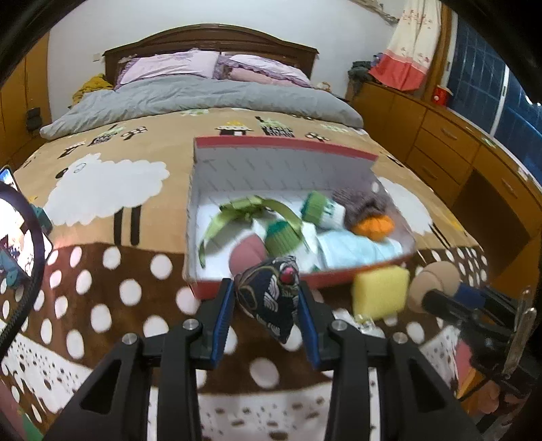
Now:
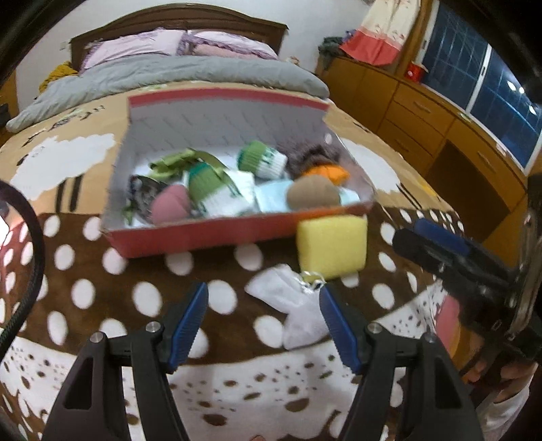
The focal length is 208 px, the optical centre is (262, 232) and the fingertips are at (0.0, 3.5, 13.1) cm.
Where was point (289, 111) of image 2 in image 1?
[342, 161]
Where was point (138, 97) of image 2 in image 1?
[204, 139]
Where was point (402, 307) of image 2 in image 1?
[429, 341]
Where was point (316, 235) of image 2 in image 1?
[370, 286]
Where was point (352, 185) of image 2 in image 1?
[396, 235]
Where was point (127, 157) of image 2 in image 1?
[194, 198]
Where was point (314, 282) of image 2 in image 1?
[364, 323]
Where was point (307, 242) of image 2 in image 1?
[363, 292]
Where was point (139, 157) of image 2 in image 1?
[201, 195]
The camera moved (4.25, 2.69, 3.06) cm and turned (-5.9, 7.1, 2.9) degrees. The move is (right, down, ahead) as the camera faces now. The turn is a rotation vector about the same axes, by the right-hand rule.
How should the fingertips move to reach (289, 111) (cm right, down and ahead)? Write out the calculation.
Match in image 1: (342, 161)
Lens distortion: too large to triangulate
Depth ≈ 25.2 cm
Right of the camera ≈ 3.8 cm
Down from the camera ≈ -16.7 cm
From the fingertips = (right, down, depth) − fingertips = (3.8, -16.7, 25.2) − (0.0, 3.5, 13.1) = (3.8, -20.2, 12.1) cm
Between the fingers? no
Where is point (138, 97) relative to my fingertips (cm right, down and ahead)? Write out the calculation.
Match in image 1: (204, 139)
Lens distortion: too large to triangulate
Depth ≈ 17.1 cm
Right of the camera ≈ -14.3 cm
Down from the camera ≈ -15.6 cm
From the fingertips = (right, down, depth) − fingertips = (-14.3, -15.6, 17.1) − (0.0, 3.5, 13.1) = (-14.3, -19.1, 4.0) cm
Between the fingers? no
